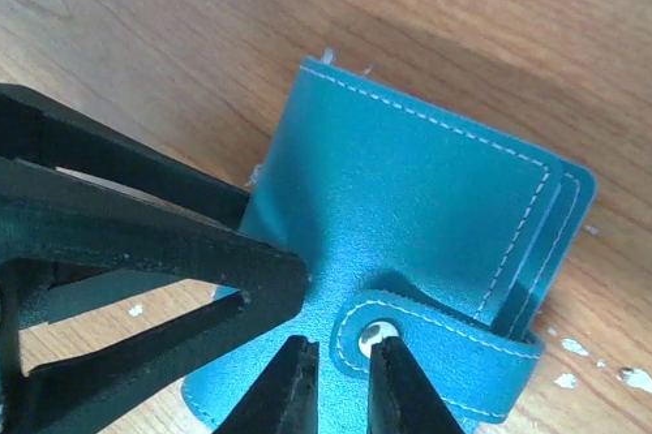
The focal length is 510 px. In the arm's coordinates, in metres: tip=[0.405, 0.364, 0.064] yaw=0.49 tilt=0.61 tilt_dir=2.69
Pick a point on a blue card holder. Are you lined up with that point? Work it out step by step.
Blue card holder: pixel (433, 223)
Spot straight below the gripper: (389, 323)
Error right in the picture ~ 0.010 m
Error up in the picture ~ 0.023 m
Picture right, in the arm's axes = (cos(yaw), sin(yaw)) = (cos(0.49), sin(0.49)) = (0.882, 0.471)
Picture up, in the arm's axes = (-sin(yaw), cos(yaw)) = (-0.471, 0.882)
Move = error right * picture right + error up * picture up = 0.010 * (0.882, 0.471) + 0.023 * (-0.471, 0.882) = (-0.002, 0.025) m
Goal = tip + move = (0.405, 0.364) + (-0.002, 0.025) = (0.403, 0.389) m
Length of the move = sqrt((-0.002)**2 + 0.025**2) = 0.025 m
Lined up (within 0.02 m)? 0.025 >= 0.02, so no
